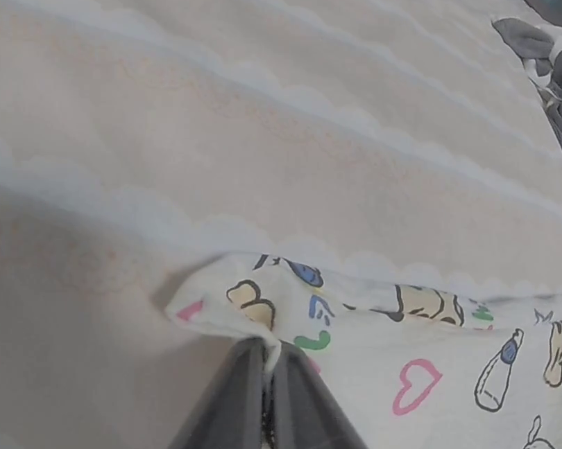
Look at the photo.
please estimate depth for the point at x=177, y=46 Depth: 134 millimeters.
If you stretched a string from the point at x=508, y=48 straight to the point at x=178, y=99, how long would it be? Around 516 millimeters.
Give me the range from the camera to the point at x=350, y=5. Maybe 225 millimeters.
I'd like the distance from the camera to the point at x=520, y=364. Looks like 149 millimeters.
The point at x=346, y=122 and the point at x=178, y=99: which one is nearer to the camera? Going with the point at x=178, y=99.
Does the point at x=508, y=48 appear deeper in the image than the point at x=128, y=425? Yes
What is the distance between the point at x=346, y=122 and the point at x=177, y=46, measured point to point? approx 85 millimeters
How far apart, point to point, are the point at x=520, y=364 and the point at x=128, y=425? They're about 163 millimeters apart.
